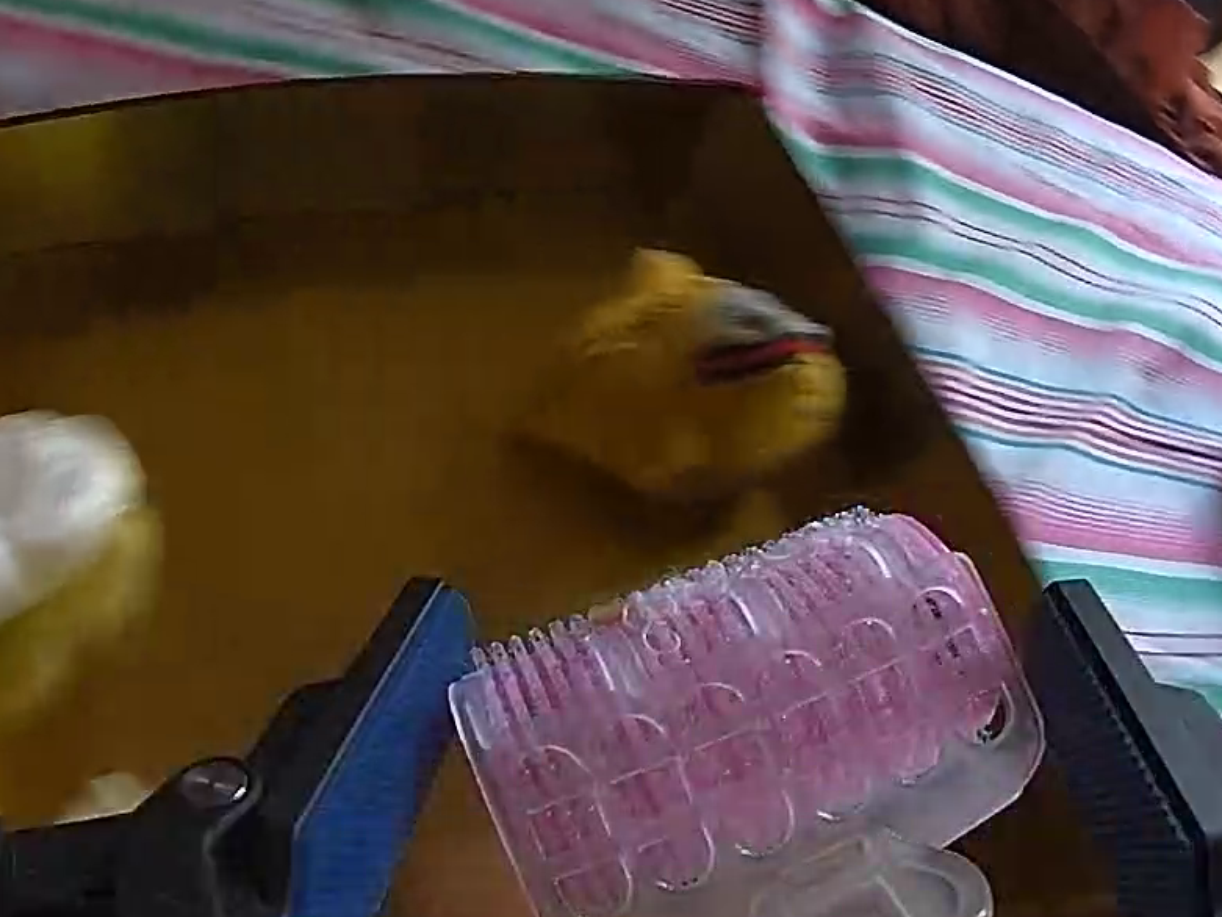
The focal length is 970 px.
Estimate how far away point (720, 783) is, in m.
0.096
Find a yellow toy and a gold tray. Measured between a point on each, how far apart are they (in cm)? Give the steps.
Yellow toy: pixel (692, 385), depth ≈ 23.2 cm
Gold tray: pixel (318, 293), depth ≈ 25.0 cm
Gap across the image ≈ 10.9 cm
Depth gap = 25.0 − 23.2 = 1.8 cm
Total distance = √(gap across the image² + depth gap²) = √(10.9² + 1.8²) = 11.0 cm
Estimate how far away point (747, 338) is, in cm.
23.6
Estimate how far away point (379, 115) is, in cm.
24.7
